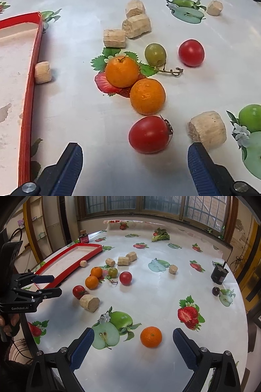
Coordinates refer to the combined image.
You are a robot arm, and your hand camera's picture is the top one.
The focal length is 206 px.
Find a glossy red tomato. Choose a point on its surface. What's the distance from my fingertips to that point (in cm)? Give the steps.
Where the fingertips would meet: at (133, 146), depth: about 13.1 cm
Glossy red tomato: at (149, 134), depth: about 16.2 cm
Ahead = object depth - fingertip depth = 16.2 - 13.1 = 3.1 cm
Right of the fingertips: about 1.2 cm
Down from the fingertips: about -0.2 cm
Straight-line distance = sqrt(ahead^2 + right^2 + down^2) = sqrt(3.1^2 + 1.2^2 + (-0.2)^2) = 3.3 cm
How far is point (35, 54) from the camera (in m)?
0.225
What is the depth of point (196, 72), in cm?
24.2
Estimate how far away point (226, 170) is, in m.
0.086
